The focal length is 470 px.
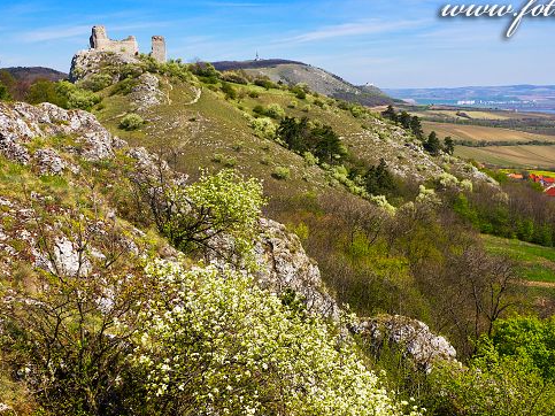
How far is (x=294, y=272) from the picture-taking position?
34.0 metres

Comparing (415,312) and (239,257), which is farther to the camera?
(415,312)

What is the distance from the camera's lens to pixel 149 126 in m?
74.3

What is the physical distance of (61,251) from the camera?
1935 cm

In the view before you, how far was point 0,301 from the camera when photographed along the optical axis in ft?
51.2

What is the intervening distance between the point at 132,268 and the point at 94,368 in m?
7.26

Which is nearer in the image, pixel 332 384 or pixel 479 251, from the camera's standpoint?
pixel 332 384

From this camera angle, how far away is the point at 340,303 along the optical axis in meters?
43.1

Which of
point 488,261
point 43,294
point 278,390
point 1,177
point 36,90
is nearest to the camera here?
point 278,390

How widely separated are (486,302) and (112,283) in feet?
159

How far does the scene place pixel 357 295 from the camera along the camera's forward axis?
151 feet

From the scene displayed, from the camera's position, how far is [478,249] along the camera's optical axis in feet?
217

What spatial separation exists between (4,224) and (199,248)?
12.6 metres

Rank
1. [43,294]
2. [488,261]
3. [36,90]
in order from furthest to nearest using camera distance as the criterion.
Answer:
[36,90]
[488,261]
[43,294]

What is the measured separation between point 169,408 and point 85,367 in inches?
105

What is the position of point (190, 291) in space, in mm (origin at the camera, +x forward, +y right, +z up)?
(13513, -2485, -2395)

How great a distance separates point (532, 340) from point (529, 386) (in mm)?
13984

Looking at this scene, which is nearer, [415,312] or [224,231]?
[224,231]

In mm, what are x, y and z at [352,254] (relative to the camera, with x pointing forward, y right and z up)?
(53856, 8683, -5418)

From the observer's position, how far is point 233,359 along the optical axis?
12.7 metres

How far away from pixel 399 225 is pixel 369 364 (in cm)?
3761

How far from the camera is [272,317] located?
14.0 m

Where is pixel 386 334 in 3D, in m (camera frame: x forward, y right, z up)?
(33.40, 7.95, -9.25)
